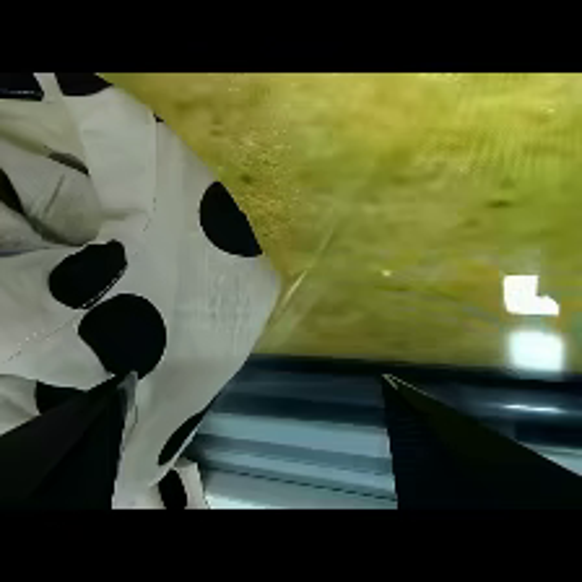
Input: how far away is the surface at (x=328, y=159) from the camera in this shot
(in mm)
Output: 174
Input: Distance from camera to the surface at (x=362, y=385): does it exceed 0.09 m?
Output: yes
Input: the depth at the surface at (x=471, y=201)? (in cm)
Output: 16.4
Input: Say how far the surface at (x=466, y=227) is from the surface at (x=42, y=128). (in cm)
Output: 14.2
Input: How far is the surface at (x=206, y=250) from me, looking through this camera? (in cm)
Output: 20.2
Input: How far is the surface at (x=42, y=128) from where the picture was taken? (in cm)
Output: 20.3
